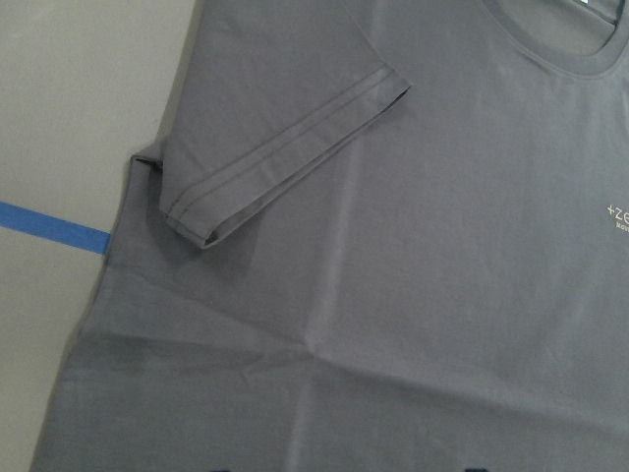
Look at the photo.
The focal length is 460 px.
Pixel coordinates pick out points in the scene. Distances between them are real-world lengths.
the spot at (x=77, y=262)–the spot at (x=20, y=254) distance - 2.2 cm.
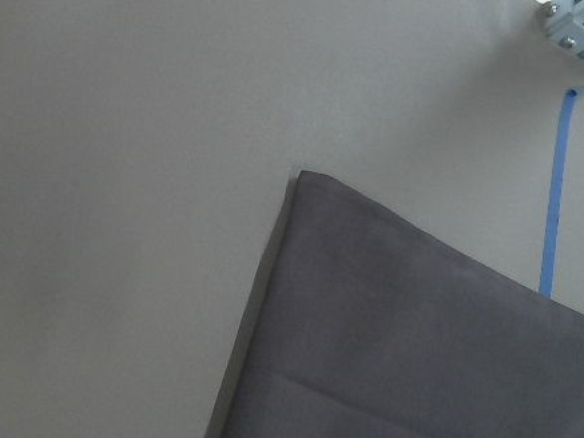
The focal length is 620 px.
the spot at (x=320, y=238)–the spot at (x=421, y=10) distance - 18.1 cm.
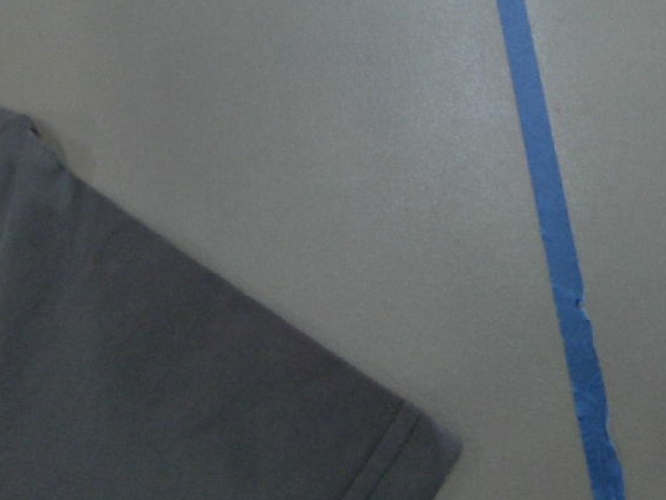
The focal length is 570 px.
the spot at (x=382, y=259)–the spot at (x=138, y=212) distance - 9.3 cm.
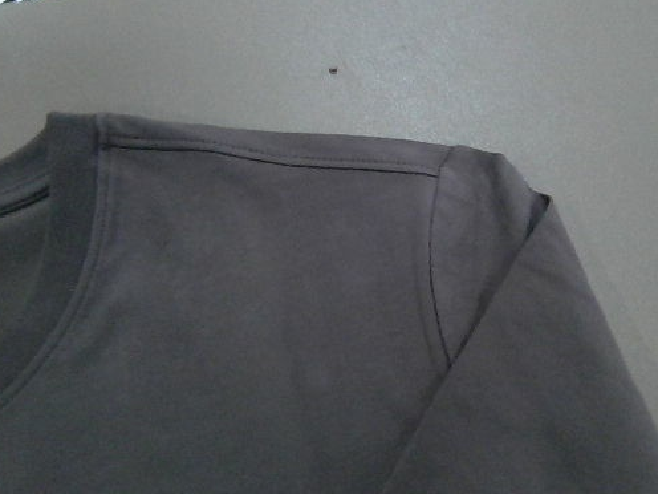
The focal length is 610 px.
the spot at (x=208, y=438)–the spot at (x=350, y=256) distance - 7.5 cm.
